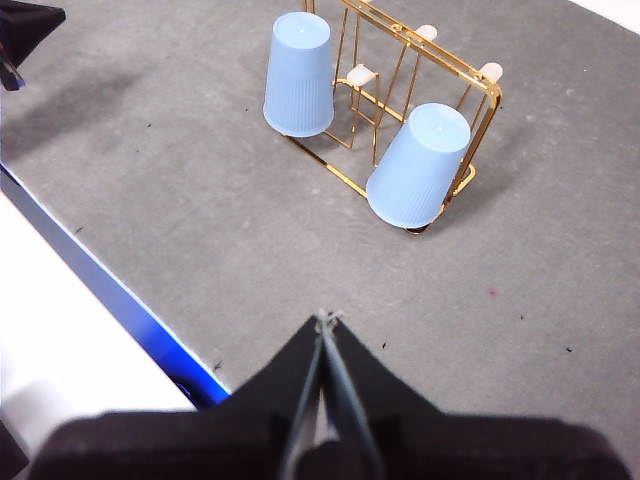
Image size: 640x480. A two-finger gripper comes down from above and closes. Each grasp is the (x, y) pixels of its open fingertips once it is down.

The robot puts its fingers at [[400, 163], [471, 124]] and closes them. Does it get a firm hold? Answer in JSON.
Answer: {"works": false, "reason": "blocked"}

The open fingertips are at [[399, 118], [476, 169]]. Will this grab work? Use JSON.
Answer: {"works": true}

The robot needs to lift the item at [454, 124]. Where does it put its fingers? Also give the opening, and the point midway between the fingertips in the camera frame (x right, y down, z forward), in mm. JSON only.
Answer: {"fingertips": [[387, 135], [466, 171]], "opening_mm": 79, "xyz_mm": [90, -78, 414]}

